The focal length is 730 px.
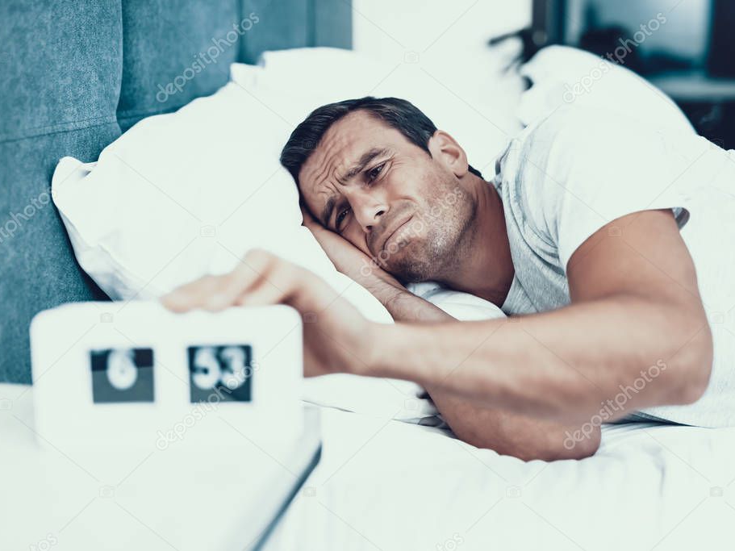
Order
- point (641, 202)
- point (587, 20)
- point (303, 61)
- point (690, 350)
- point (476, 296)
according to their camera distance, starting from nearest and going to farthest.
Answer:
point (690, 350) → point (641, 202) → point (476, 296) → point (303, 61) → point (587, 20)

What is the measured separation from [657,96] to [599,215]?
114 cm

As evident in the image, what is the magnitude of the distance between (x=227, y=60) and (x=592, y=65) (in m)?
0.94

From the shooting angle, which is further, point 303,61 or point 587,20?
point 587,20

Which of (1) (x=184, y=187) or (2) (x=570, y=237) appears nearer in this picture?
(2) (x=570, y=237)

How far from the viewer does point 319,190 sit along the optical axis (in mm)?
1191

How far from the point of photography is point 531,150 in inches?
38.6

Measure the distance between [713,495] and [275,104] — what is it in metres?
0.94

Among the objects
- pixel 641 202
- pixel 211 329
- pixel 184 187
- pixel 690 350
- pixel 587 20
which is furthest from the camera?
pixel 587 20

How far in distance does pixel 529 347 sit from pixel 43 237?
0.59m

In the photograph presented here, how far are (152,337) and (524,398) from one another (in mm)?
306

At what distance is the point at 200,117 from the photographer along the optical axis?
112cm

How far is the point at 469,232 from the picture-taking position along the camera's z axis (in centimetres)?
120

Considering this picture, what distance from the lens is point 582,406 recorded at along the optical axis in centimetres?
62

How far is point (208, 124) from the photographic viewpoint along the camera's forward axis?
3.59 feet

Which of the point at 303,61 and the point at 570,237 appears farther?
the point at 303,61

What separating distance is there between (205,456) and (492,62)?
6.75 feet

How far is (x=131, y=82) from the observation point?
1158 mm

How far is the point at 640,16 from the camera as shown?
7.94 feet

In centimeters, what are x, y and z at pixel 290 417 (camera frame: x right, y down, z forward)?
(-6, 11, 56)

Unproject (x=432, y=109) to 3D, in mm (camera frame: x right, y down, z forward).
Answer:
(136, -350, 1529)

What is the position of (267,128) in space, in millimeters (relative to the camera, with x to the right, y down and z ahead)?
(-169, -248, 1226)

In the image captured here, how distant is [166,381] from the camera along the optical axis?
54 cm
